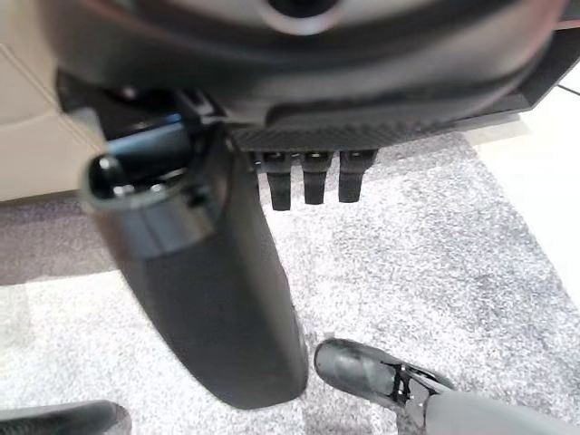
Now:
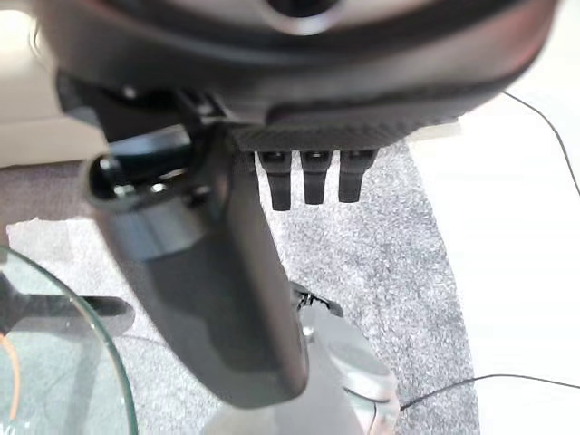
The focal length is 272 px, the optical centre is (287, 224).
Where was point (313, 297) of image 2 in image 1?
[407, 369]
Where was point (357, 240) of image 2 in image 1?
[442, 274]
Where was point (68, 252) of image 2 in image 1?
[27, 331]
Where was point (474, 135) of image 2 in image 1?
[545, 133]
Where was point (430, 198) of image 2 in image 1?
[519, 210]
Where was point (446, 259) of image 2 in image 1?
[563, 289]
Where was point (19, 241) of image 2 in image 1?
out of view
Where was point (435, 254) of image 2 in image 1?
[548, 283]
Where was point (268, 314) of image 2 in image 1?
on the gripper
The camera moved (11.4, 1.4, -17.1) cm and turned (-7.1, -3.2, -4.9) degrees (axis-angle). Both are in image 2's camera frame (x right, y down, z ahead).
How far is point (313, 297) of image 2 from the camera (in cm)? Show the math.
Match in image 1: (407, 369)
Lens distortion: small
With the camera's turn undone = (407, 369) rotated by (7.1, 3.2, 4.9) degrees = (407, 341)
Parallax in x = 407 - 313 = 94 px
Pixels from centre = 407 - 287 = 120 px
Depth = (focal length × move right - pixels from centre × move ahead) / parallax = (272 × 11.4 - 120 × (-17.1)) / 94 = (3100.8 - (-2052)) / 94 = 5152.8 / 94 = 54.8 cm
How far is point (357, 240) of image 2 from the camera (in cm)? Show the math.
Match in image 1: (442, 274)
Lens distortion: small
With the camera's turn undone = (442, 274) rotated by (7.1, 3.2, 4.9) degrees = (456, 255)
Parallax in x = 456 - 357 = 99 px
Pixels from centre = 456 - 287 = 169 px
Depth = (focal length × move right - pixels from centre × move ahead) / parallax = (272 × 11.4 - 169 × (-17.1)) / 99 = (3100.8 - (-2889.9)) / 99 = 5990.7 / 99 = 60.5 cm
